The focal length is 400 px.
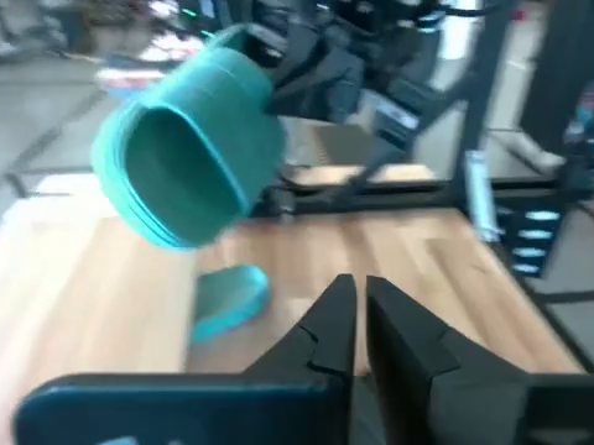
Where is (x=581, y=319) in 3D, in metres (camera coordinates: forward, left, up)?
(1.537, -1.164, -0.399)

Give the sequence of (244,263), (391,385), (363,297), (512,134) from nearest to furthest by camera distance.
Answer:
(391,385)
(363,297)
(244,263)
(512,134)

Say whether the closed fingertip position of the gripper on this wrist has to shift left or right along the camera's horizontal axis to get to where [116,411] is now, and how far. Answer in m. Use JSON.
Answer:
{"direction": "left", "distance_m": 0.035}

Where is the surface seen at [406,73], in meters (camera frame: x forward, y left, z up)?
(0.316, -0.088, 0.120)

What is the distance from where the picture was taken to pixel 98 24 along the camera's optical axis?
4.780 metres

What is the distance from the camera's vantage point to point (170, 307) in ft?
1.001

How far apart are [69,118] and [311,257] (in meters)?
3.516

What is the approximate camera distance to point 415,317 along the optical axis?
0.077 meters

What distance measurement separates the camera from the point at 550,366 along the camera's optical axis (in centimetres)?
41.5

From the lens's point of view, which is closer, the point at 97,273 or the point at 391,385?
the point at 391,385

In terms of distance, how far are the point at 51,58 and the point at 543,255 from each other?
577.1cm

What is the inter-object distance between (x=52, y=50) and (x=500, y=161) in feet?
16.284

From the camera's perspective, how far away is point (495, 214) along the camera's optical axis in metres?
0.711

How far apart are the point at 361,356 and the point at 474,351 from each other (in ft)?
1.293

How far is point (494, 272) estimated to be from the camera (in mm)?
550

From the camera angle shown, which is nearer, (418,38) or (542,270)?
(418,38)

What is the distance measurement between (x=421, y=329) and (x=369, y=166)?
0.606 metres

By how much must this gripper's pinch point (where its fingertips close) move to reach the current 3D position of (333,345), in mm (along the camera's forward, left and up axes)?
(-43, 13, 0)

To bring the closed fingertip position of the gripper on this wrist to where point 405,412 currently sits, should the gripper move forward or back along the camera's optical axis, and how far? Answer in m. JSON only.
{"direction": "back", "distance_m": 0.039}

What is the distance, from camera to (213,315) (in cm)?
46.5

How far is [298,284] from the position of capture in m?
0.544

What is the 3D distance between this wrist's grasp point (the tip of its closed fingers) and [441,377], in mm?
53

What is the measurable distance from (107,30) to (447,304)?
544.5cm

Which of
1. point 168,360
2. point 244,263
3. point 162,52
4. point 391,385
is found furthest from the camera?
point 162,52

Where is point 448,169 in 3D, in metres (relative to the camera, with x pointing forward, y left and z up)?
(0.691, -0.269, 0.093)

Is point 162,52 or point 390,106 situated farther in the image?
point 162,52

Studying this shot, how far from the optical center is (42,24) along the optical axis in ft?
15.219
